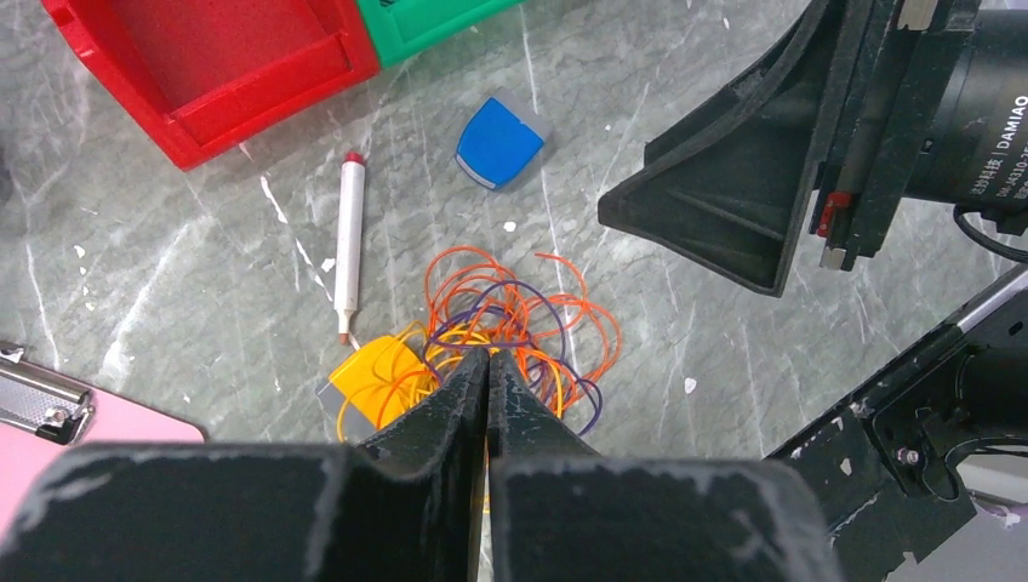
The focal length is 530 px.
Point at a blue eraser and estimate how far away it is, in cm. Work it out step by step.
Location: (504, 133)
Edge pixels: (472, 119), (526, 164)
Size in the image = √((526 - 472)² + (164 - 119)²) = 70 px
Actual size ≈ 4.2 cm
Distance = focal length · actual size / size in the image = 530 · 4.2 / 70 = 31.8 cm
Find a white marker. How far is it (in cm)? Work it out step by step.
Location: (352, 187)
Edge pixels: (342, 342), (354, 153)
Size in the image = √((354 - 342)² + (342 - 153)²) = 189 px
Actual size ≈ 11.0 cm
Distance = focal length · actual size / size in the image = 530 · 11.0 / 189 = 30.8 cm
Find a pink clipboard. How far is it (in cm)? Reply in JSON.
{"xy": [126, 421], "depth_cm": 27.7}
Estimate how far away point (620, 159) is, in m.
0.354
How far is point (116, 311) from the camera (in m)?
0.282
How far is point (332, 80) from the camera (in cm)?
28.4
